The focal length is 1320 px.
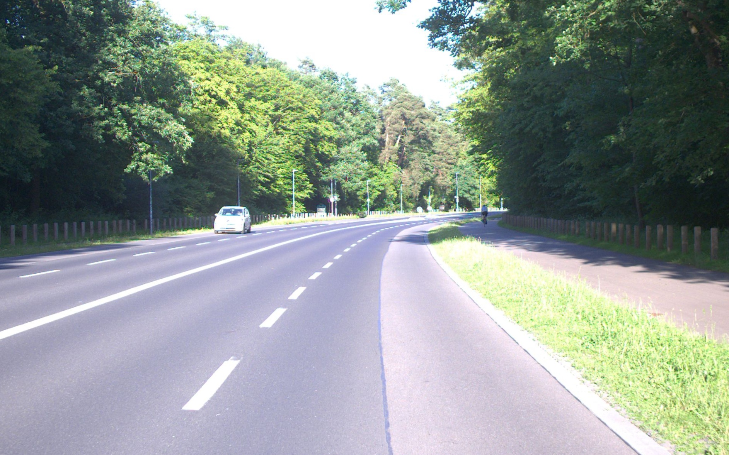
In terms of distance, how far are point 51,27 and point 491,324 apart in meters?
44.3

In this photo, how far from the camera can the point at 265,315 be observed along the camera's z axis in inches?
699

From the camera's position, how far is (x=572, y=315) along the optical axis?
57.8ft

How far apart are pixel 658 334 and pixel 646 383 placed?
105 inches

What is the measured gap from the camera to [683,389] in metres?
10.5

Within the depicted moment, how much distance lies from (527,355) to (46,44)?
50.2 meters

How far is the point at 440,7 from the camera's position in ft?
127

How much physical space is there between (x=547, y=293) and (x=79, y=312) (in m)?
7.78

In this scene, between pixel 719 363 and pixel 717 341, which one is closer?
pixel 719 363

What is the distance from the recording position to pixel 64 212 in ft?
218

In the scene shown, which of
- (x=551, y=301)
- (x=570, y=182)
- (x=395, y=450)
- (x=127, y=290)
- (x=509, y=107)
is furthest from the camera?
(x=509, y=107)

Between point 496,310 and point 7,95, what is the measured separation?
37.4 metres

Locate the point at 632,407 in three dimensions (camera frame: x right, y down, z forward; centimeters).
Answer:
(205, 137, 1013)

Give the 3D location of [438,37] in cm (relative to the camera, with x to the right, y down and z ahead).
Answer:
(215, -545, 3822)

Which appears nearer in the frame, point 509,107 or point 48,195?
point 48,195

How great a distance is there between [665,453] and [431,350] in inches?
227

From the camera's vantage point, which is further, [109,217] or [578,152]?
[109,217]

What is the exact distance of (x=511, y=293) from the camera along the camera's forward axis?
22.2 metres

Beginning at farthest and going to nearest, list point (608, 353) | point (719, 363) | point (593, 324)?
point (593, 324), point (608, 353), point (719, 363)

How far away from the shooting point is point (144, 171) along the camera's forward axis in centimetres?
7132

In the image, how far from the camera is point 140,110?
64729 millimetres

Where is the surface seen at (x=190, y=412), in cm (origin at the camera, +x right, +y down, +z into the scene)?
(-125, 132, 953)

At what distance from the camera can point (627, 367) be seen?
12.2m
